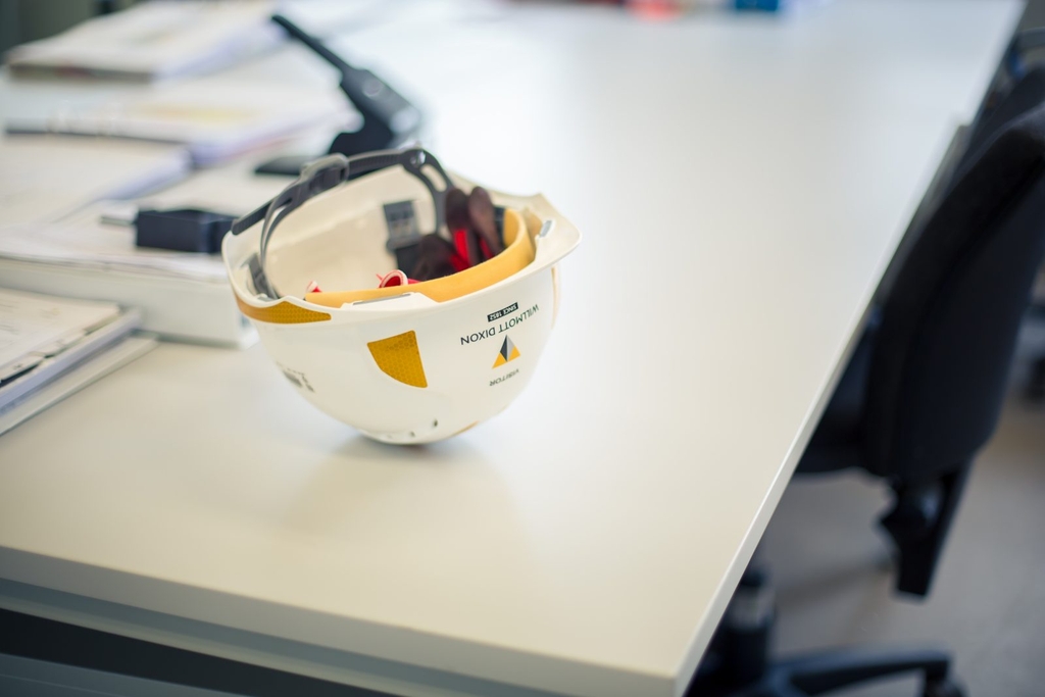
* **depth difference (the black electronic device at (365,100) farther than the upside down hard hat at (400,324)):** 42.7 centimetres
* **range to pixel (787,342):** 118.1 centimetres
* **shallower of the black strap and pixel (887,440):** The black strap
